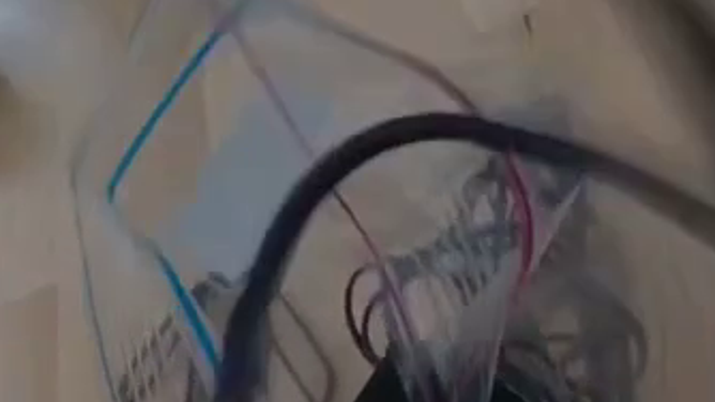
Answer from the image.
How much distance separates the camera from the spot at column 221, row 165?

31 cm.

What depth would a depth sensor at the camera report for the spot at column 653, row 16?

27 cm.

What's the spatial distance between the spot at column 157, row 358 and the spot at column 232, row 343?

3 cm.

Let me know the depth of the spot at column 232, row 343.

27 cm.

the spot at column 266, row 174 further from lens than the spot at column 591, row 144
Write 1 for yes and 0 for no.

1

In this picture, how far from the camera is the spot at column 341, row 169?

29 cm.

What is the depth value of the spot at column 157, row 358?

28 cm.

